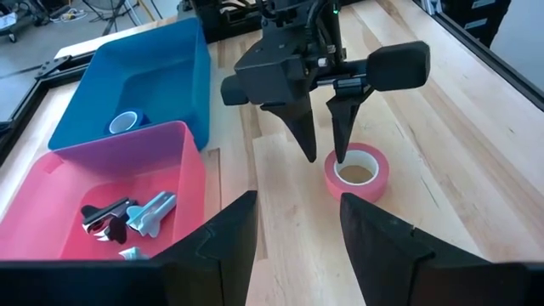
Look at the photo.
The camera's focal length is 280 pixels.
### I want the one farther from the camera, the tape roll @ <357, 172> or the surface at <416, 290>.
The tape roll @ <357, 172>

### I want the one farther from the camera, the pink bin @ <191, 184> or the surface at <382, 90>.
The pink bin @ <191, 184>

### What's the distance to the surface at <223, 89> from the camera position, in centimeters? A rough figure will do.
About 28 centimeters

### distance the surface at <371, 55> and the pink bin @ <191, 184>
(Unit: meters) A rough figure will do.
About 0.20 meters

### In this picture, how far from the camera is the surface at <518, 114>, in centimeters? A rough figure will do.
About 30 centimeters

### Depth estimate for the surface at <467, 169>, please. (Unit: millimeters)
About 270 millimeters

